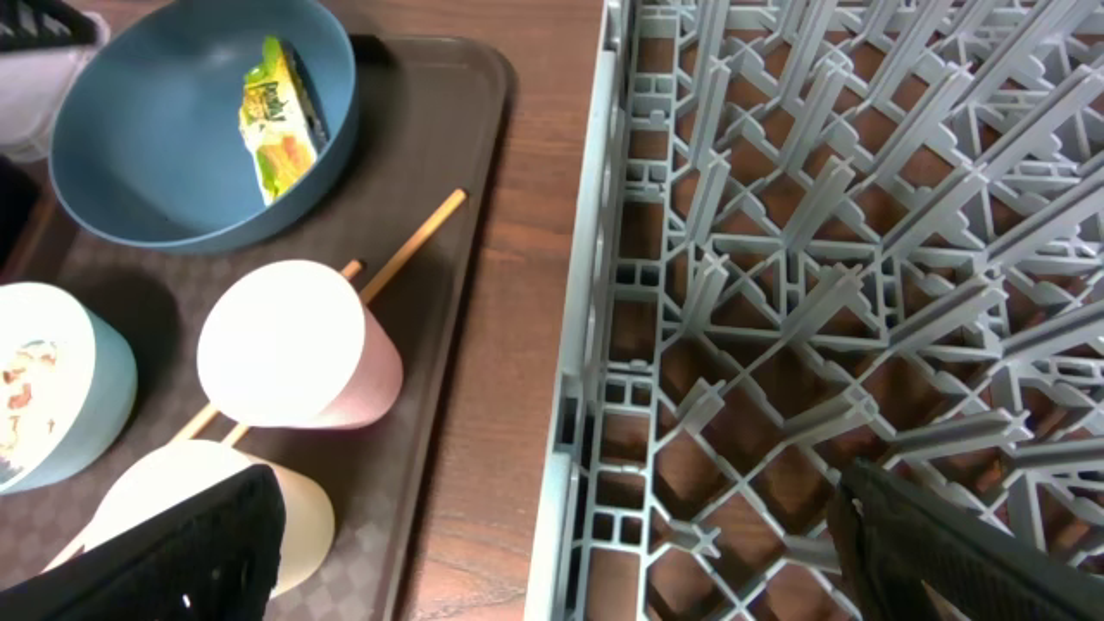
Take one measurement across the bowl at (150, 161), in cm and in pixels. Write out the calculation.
Real size ≈ 19.6 cm
Opposite edges: (56, 125), (356, 125)
Size in the image = 356 - 56 = 300 px
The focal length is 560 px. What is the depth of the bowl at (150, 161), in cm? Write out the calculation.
Distance = focal length × real size / size in the image = 560 × 19.6 / 300 = 36.6 cm
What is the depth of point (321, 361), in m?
0.239
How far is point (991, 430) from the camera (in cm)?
20.3
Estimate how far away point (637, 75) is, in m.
0.361
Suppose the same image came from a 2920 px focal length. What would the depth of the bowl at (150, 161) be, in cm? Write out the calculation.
Distance = focal length × real size / size in the image = 2920 × 19.6 / 300 = 190.8 cm
